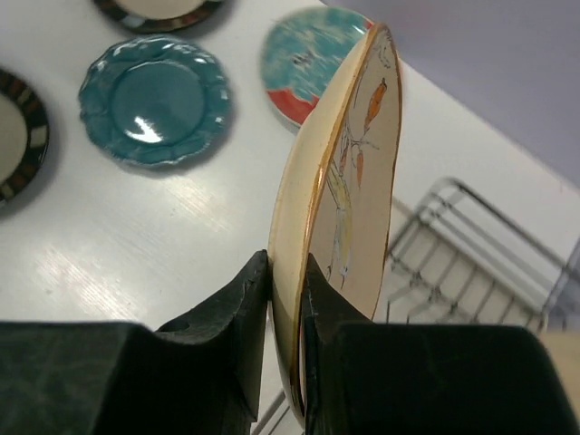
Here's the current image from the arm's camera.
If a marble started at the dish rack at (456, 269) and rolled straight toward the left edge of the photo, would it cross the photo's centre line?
Yes
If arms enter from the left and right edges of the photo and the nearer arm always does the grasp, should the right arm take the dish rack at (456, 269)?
Yes
